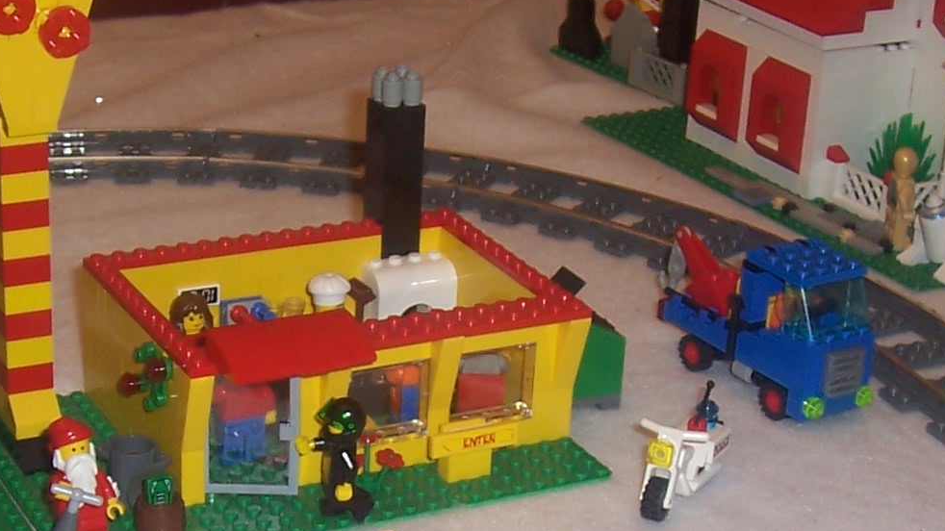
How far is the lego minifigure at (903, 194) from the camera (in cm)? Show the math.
Edges: (903, 145), (895, 255)
True size ≈ 4.8 cm
Apparent size = √((903 − 895)² + (255 − 145)²) = 110 px
Focal length ≈ 2180 px
Depth = focal length × true size / apparent size = 2180 × 4.8 / 110 = 95.1 cm
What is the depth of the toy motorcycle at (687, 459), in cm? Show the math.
Edges: (713, 380), (646, 519)
True size ≈ 5.1 cm
Apparent size = √((713 − 646)² + (519 − 380)²) = 154 px
Depth = focal length × true size / apparent size = 2180 × 5.1 / 154 = 72.2 cm
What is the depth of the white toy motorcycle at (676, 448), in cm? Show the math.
Edges: (713, 380), (643, 518)
True size ≈ 5.1 cm
Apparent size = √((713 − 643)² + (518 − 380)²) = 155 px
Depth = focal length × true size / apparent size = 2180 × 5.1 / 155 = 71.7 cm
